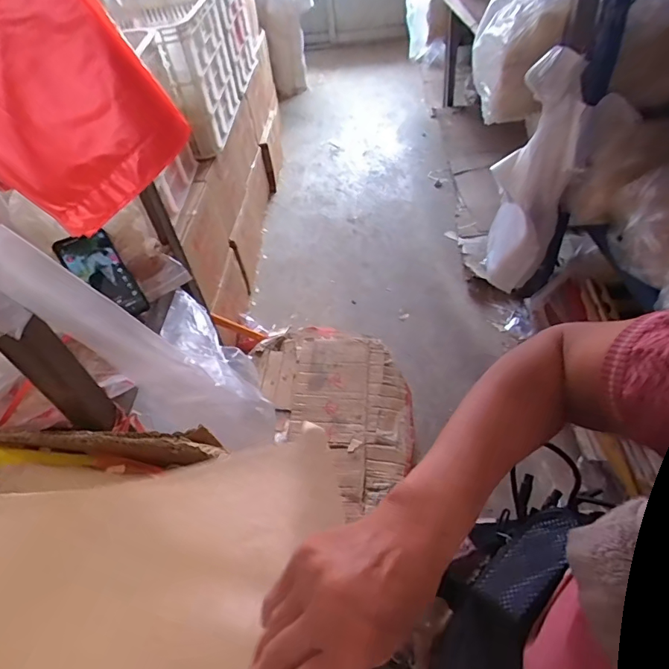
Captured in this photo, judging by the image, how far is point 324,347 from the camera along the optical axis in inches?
43.49

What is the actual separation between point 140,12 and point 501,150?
133.3cm

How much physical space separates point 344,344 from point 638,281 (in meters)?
0.604

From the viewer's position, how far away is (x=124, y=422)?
576mm

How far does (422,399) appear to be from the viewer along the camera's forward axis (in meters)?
1.135

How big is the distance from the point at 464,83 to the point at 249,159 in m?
1.307

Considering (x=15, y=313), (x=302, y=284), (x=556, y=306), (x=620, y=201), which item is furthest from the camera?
(x=302, y=284)

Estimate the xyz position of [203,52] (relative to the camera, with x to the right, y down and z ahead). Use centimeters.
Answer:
(-33.7, -72.2, 116.4)

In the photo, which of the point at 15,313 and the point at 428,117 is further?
the point at 428,117

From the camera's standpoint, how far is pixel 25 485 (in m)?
0.480

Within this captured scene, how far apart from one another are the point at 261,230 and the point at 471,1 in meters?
1.280

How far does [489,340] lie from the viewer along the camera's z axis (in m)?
1.250

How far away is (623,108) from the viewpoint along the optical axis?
0.888m

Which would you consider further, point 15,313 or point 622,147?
point 622,147

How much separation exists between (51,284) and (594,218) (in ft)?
2.985

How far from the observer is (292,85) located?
7.888 ft

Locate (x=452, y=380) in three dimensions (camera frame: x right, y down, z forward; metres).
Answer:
(0.301, 0.117, 1.157)

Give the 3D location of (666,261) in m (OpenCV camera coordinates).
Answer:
(0.520, -0.114, 0.712)

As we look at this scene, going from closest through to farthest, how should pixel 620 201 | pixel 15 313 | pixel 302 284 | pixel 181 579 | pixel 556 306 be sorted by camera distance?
pixel 181 579 < pixel 15 313 < pixel 620 201 < pixel 556 306 < pixel 302 284

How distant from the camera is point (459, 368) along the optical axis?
46.14 inches

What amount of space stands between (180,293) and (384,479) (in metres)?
0.513

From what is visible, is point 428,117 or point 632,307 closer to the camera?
point 632,307

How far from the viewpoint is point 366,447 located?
918 millimetres
